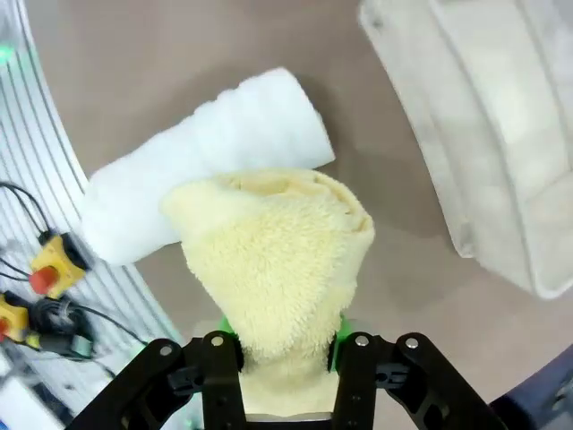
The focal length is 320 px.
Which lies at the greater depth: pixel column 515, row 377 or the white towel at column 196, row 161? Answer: pixel column 515, row 377
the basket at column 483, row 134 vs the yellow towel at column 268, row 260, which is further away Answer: the basket
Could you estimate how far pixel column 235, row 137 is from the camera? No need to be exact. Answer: approx. 21 cm
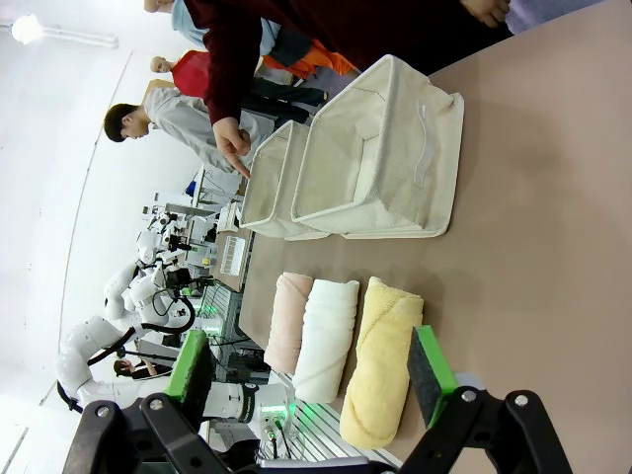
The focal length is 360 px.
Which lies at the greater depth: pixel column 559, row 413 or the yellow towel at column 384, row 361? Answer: the yellow towel at column 384, row 361
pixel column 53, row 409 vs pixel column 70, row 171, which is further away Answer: pixel column 70, row 171
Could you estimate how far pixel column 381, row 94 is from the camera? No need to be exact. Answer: approx. 55 cm
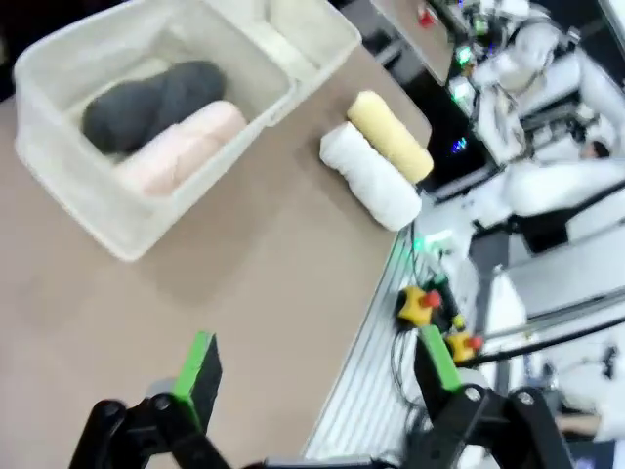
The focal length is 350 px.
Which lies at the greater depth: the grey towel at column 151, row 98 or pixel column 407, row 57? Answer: pixel column 407, row 57
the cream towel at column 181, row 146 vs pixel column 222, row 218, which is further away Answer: pixel column 222, row 218
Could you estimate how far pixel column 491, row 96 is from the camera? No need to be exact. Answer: approx. 209 cm
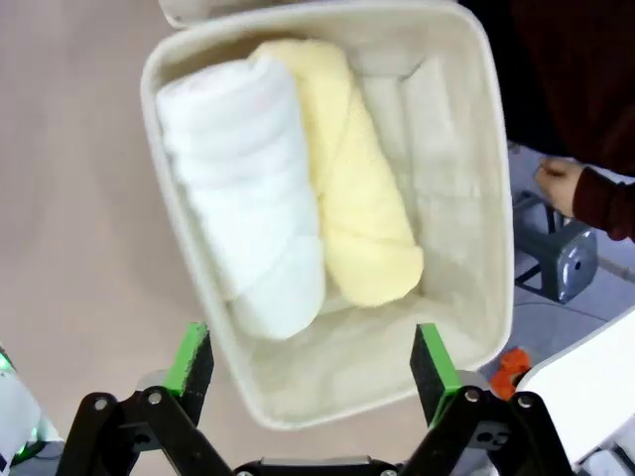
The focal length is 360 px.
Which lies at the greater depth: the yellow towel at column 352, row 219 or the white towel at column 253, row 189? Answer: the yellow towel
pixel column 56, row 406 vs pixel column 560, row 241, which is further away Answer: pixel column 560, row 241
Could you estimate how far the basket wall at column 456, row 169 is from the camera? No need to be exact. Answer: approx. 30 cm
